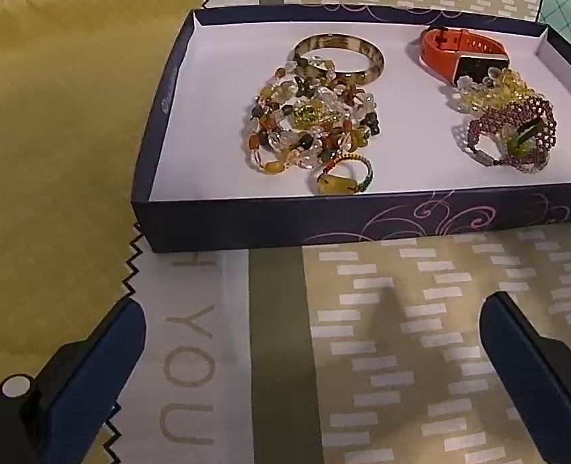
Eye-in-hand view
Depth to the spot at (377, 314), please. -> 155 mm
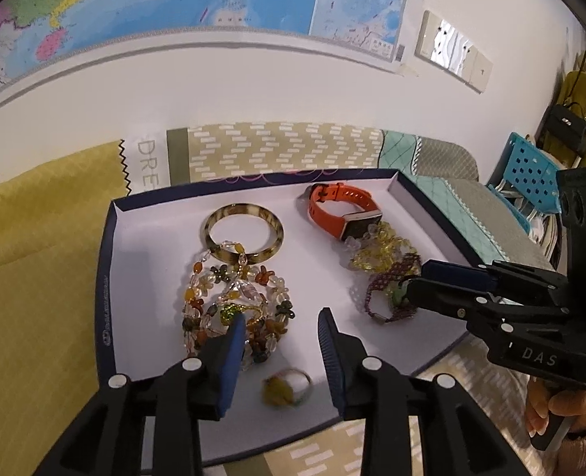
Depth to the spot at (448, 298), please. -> 124 mm
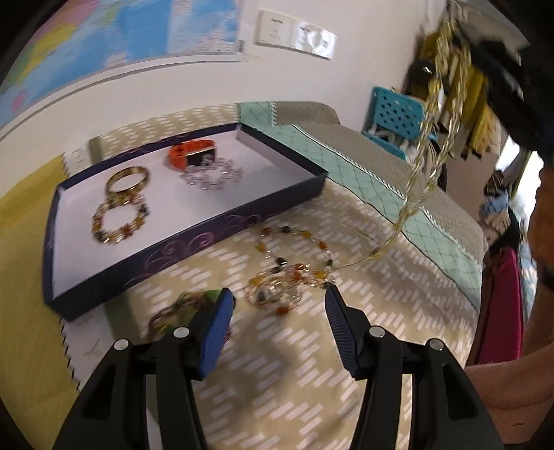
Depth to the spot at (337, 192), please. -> 255 mm
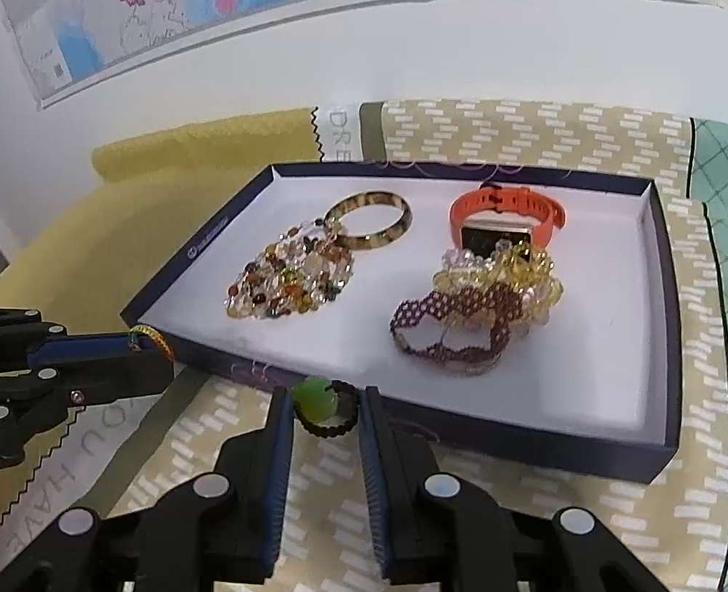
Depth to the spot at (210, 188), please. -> 440 mm
